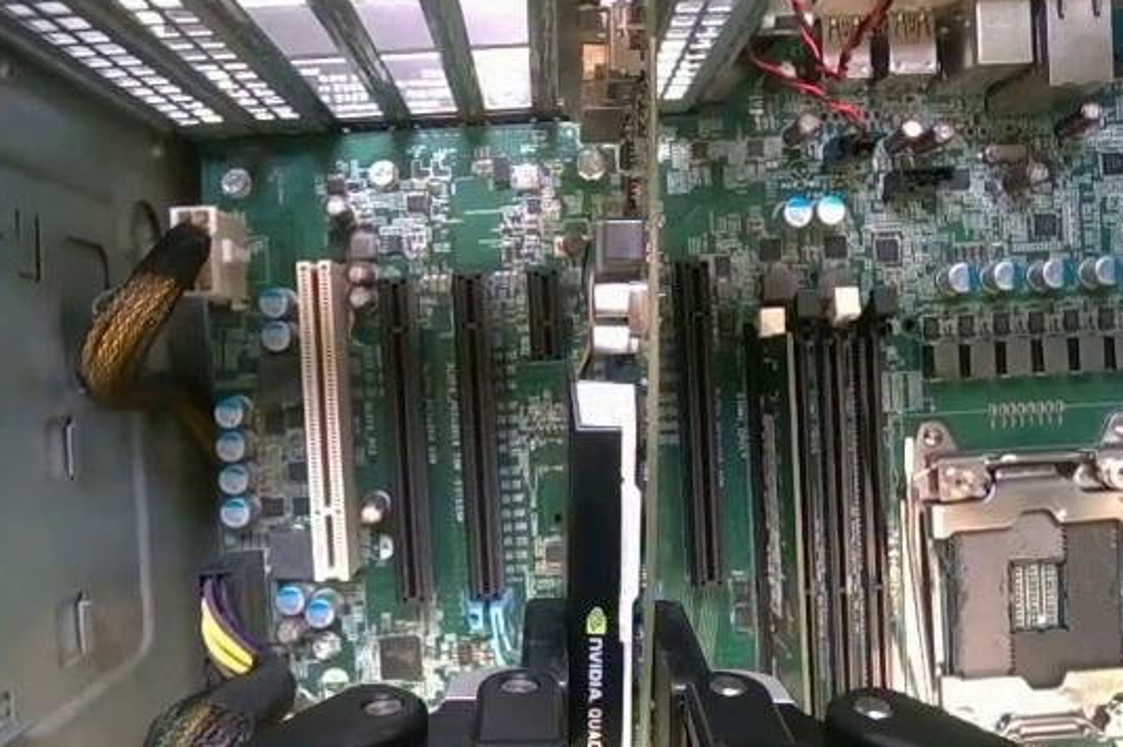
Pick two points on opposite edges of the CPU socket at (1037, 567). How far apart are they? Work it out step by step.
Physical size ≈ 8.3 cm
Edges: (1031, 453), (1047, 742)
Size in pixels = √((1047 − 1031)² + (742 − 453)²) = 289 px
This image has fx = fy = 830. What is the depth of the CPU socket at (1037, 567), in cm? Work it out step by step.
Depth = focal length × physical size ÷ size in pixels = 830 × 8.3 ÷ 289 = 23.8 cm
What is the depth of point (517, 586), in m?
0.23
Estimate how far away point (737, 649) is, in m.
0.23
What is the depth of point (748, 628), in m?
0.23
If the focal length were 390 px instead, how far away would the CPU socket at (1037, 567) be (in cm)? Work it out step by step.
Depth = focal length × physical size ÷ size in pixels = 390 × 8.3 ÷ 289 = 11.2 cm
